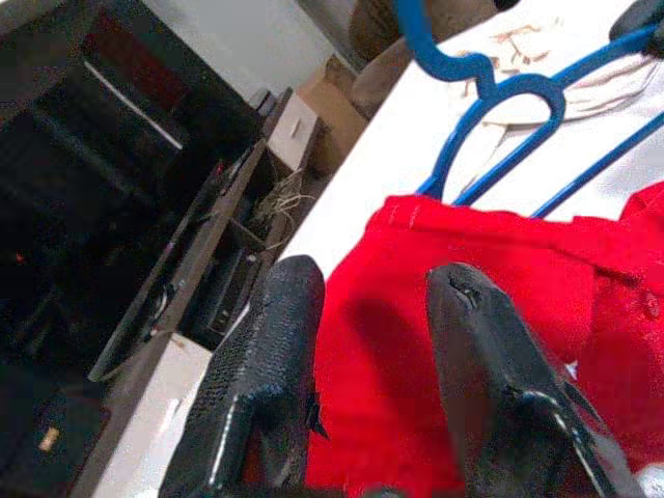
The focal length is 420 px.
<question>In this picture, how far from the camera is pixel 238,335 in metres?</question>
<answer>Its depth is about 0.067 m.</answer>
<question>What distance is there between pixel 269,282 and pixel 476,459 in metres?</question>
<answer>Estimated: 0.047 m.</answer>
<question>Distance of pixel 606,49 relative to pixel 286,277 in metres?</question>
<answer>Around 0.171 m, point to point.</answer>
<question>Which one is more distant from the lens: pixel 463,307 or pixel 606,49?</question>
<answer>That's pixel 606,49.</answer>
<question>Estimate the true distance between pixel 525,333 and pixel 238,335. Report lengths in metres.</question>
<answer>approx 0.046 m</answer>
